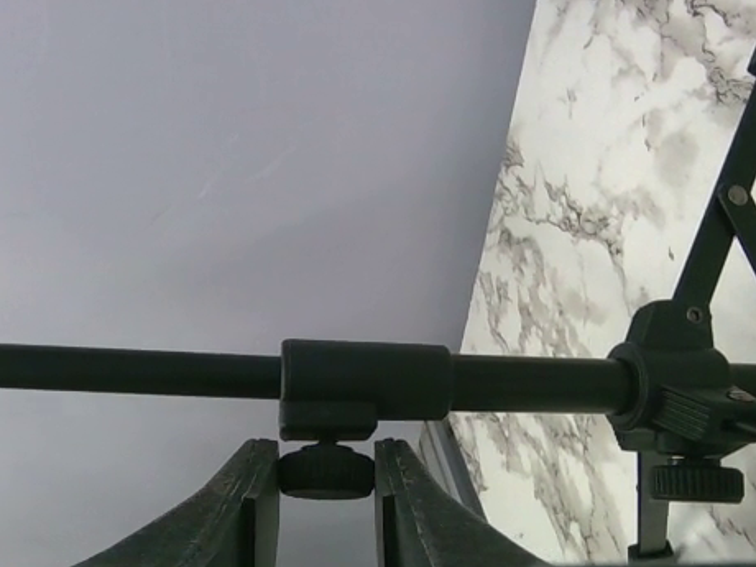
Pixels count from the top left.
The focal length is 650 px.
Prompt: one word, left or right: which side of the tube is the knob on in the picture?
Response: right

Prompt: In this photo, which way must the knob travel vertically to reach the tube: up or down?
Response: up

